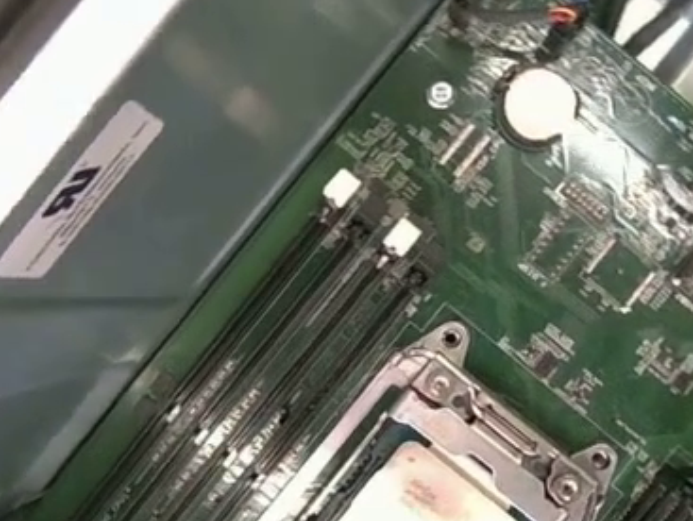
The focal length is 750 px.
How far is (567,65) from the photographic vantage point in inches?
8.49

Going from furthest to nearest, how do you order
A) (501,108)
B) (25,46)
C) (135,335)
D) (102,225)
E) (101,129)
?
(501,108), (135,335), (102,225), (101,129), (25,46)

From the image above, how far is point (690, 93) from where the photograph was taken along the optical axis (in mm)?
227

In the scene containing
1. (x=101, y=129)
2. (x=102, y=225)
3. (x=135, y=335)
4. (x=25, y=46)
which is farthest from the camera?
(x=135, y=335)

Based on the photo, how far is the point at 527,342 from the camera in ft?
0.70

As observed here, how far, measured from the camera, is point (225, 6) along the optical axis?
0.10 metres

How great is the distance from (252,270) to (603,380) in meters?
0.11

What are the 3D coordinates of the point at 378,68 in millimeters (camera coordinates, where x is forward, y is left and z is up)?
(214, -9, 54)

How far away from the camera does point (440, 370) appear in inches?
8.12

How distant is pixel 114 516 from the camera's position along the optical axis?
0.21 meters

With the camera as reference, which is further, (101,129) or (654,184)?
(654,184)

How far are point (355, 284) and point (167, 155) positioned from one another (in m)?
0.10

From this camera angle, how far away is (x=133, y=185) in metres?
0.12

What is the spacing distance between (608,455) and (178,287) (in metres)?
0.13

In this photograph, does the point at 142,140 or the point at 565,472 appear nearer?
the point at 142,140

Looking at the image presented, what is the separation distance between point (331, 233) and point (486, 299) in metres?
0.05

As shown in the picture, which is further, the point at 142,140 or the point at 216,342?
the point at 216,342

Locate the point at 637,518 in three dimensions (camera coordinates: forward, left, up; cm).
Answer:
(20.5, -8.3, -7.3)

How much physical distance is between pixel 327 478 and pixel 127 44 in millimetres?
163

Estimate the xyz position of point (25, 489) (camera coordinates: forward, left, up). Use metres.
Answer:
(0.212, 0.091, -0.065)

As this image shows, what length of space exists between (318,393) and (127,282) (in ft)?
0.25

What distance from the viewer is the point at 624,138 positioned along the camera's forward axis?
0.21 metres

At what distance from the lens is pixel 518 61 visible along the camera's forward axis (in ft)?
0.71
